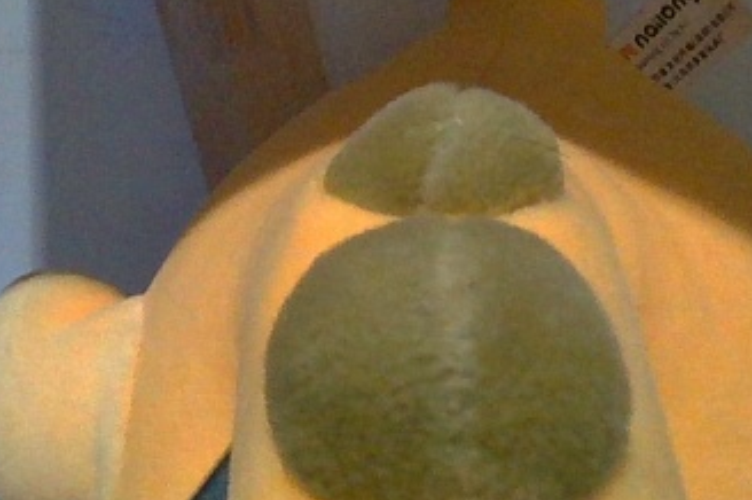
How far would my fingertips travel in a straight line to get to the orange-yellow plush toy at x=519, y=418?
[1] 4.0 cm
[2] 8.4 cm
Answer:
1
